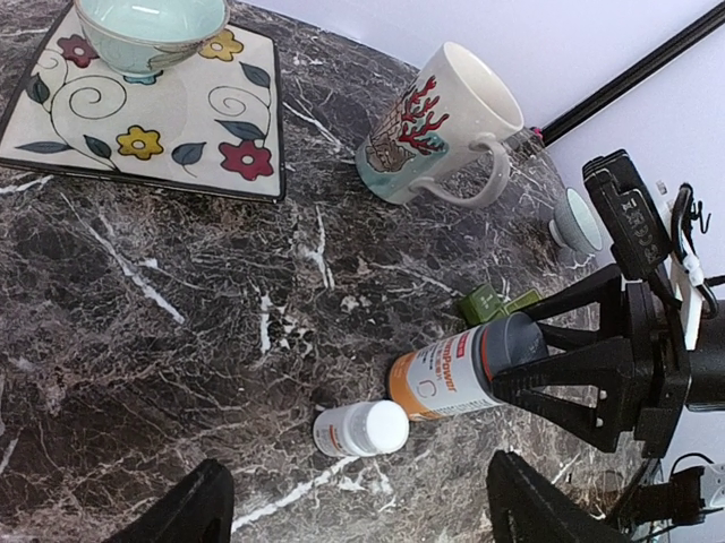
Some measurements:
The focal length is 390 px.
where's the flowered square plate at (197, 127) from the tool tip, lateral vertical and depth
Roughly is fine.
About 120 mm to the left, 81 mm up and 220 mm forward.
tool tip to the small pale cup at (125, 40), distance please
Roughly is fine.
The gap is 260 mm.
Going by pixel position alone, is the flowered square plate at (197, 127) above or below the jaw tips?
The flowered square plate at (197, 127) appears above the jaw tips in the picture.
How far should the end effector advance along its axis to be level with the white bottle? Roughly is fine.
77 mm ahead.
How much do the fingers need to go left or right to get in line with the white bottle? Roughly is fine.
Should be 5 mm to the right.
